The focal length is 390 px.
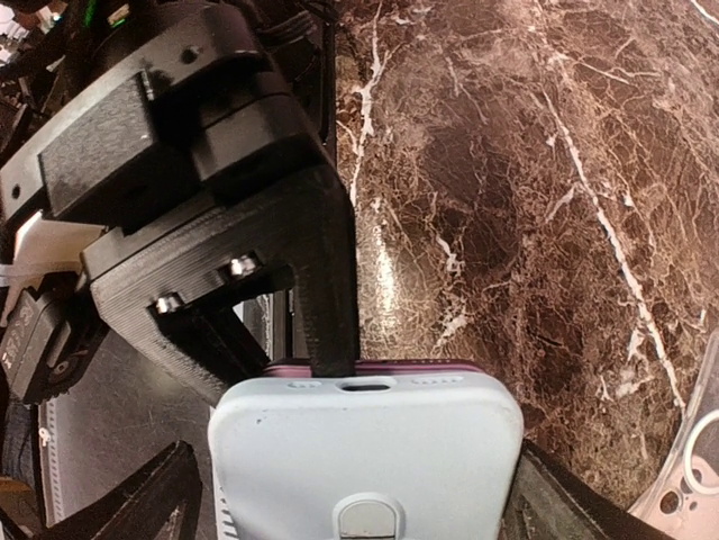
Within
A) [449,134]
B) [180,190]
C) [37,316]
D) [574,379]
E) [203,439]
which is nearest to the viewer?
[180,190]

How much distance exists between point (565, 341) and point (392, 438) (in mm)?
186

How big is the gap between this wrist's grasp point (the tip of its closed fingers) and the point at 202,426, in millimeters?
265

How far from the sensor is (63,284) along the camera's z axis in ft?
0.340

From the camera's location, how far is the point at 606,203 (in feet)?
0.723

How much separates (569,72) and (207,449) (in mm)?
449

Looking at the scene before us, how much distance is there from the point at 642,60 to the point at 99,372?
2.111 ft

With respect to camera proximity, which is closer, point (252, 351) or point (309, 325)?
point (309, 325)

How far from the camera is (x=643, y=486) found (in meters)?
0.168

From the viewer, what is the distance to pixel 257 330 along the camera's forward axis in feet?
0.995

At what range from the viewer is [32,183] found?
55 mm

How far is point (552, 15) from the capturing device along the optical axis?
0.868 feet

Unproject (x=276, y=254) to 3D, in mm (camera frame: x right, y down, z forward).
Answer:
(-15, -3, 78)

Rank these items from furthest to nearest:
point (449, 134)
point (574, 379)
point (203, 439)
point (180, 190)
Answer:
point (203, 439)
point (449, 134)
point (574, 379)
point (180, 190)

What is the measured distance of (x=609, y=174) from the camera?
0.223 metres

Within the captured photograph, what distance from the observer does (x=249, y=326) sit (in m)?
0.307

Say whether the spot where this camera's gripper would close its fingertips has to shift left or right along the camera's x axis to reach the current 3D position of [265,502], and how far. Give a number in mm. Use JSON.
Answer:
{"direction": "left", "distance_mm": 21}

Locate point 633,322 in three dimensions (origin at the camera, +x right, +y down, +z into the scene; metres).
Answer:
(0.181, 0.033, 0.198)

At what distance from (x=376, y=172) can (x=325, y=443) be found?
249mm

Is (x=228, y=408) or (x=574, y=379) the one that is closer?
(x=228, y=408)

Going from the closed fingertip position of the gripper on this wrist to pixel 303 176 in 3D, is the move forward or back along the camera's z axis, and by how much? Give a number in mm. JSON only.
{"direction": "back", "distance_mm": 20}

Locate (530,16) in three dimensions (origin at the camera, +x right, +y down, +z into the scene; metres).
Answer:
(0.167, -0.234, 0.273)

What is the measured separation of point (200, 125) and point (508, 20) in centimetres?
34.6

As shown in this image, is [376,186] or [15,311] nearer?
[15,311]

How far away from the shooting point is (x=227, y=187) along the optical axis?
0.067 metres

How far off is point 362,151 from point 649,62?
0.875 feet

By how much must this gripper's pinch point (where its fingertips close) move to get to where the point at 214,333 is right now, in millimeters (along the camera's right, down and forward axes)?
(-38, -35, 9)
